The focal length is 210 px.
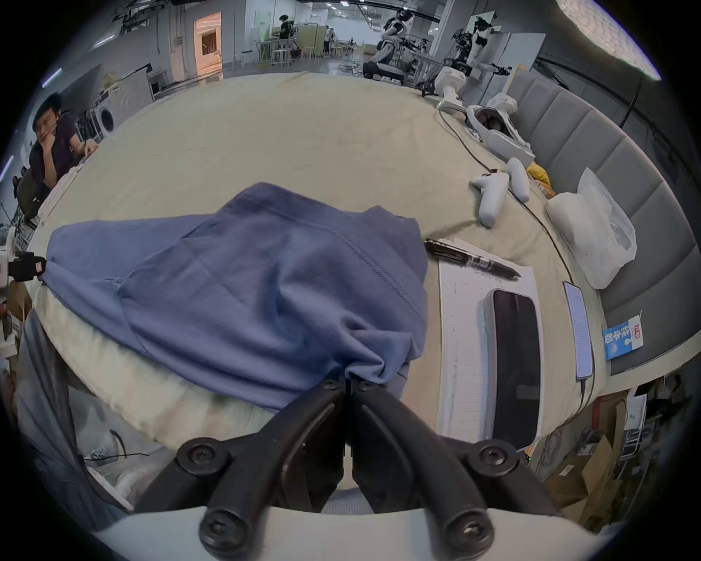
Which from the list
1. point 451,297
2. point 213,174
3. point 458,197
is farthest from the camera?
point 458,197

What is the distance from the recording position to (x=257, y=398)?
110 mm

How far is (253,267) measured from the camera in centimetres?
14.7

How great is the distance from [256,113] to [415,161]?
13.16 inches

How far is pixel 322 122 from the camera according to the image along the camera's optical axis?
29.9 cm

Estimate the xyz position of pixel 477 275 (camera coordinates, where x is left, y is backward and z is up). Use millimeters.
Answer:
(-134, -194, 5)

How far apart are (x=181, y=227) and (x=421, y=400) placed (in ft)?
0.875

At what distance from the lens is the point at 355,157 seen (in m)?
0.255

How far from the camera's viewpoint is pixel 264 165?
0.222 metres

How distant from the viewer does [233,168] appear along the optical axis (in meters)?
0.214

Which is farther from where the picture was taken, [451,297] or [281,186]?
[281,186]

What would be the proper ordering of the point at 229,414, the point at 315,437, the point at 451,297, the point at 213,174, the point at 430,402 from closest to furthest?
1. the point at 315,437
2. the point at 229,414
3. the point at 430,402
4. the point at 451,297
5. the point at 213,174

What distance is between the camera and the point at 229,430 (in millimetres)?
102

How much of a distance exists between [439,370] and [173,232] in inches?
10.72

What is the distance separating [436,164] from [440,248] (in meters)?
0.187

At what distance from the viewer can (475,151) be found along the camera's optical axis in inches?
14.27

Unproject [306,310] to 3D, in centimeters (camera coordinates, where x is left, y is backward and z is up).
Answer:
(2.5, -11.4, -1.7)

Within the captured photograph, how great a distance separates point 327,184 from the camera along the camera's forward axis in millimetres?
219

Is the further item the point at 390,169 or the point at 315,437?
the point at 390,169

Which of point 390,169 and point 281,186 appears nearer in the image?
point 281,186

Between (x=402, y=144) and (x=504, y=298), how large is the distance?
28.8 cm

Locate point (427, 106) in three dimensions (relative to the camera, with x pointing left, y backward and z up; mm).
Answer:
(-251, -490, 571)

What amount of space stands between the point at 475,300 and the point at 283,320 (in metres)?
0.175
